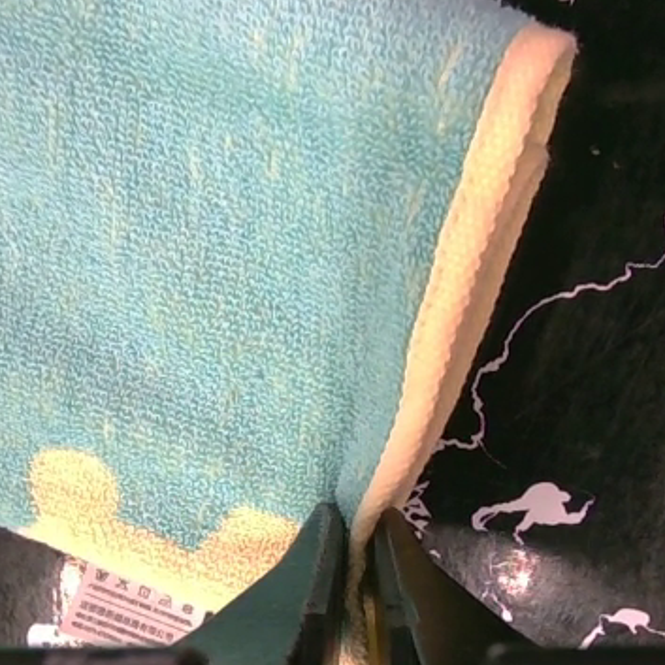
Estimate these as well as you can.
Prompt: how far sideways is the label at pixel (117,609) from the tool tip
A rough figure will do. Reply in plain English.
Response: Centering the tool tip on the label at pixel (117,609) calls for a sideways translation of 6 centimetres to the left.

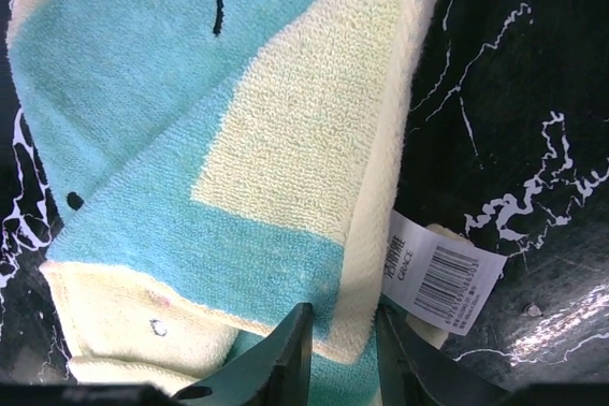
Prompt: how far sideways is the towel at pixel (218,134) from the tool tip
A rough figure will do. Reply in plain English.
Response: Centering the tool tip on the towel at pixel (218,134) calls for a sideways translation of 4 centimetres to the left.

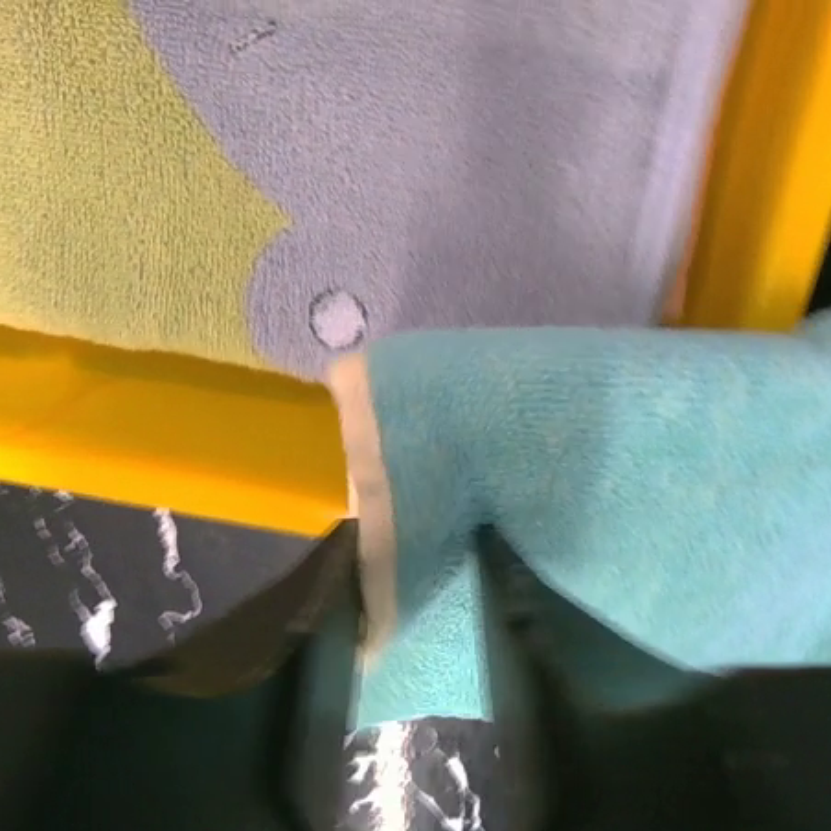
Prompt: how far sideways is the yellow bin at pixel (195,436) from the tool tip
A rough figure will do. Reply in plain English.
Response: Centering the tool tip on the yellow bin at pixel (195,436) calls for a sideways translation of 6 centimetres to the left.

